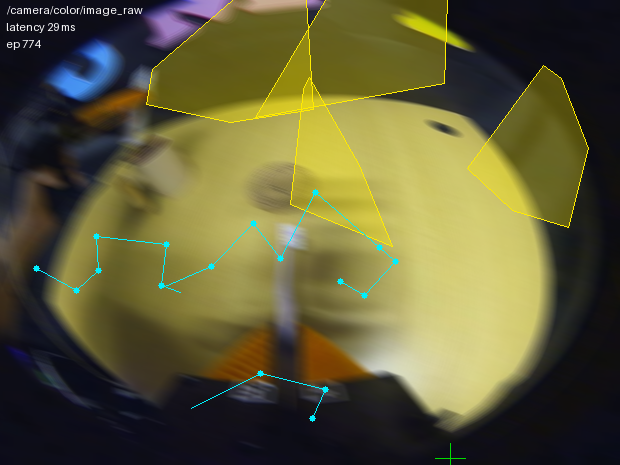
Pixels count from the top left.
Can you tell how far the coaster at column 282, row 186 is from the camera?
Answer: about 10.9 in
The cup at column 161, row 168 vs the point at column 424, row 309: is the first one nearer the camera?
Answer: no
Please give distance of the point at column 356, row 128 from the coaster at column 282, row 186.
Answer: about 8.1 in
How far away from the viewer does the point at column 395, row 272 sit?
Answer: about 8.1 in
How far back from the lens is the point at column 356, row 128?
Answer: about 13.3 in
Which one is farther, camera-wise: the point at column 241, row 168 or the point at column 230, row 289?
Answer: the point at column 241, row 168
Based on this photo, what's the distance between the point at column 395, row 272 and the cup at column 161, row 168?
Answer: about 14.2 in
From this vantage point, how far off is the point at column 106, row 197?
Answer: about 14.0 in
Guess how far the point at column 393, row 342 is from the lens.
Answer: about 6.6 in
